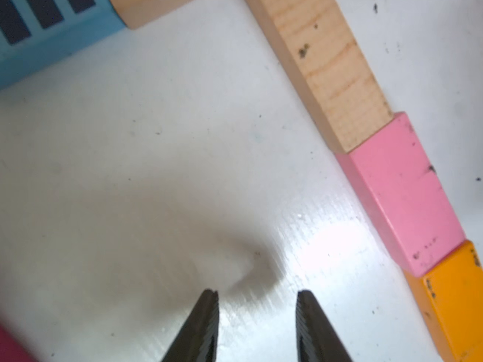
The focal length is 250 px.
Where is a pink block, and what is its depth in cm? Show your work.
Location: (389, 170)
Edge pixels: (371, 136), (440, 260)
Size in pixels = √((440 − 371)² + (260 − 136)²) = 142 px
True size ≈ 5.9 cm
Distance = focal length × true size ÷ size in pixels = 250 × 5.9 ÷ 142 = 10.4 cm
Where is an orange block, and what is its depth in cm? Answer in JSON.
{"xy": [453, 293], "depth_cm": 10.7}
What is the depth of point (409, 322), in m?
0.117
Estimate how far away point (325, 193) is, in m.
0.105
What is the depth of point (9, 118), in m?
0.085
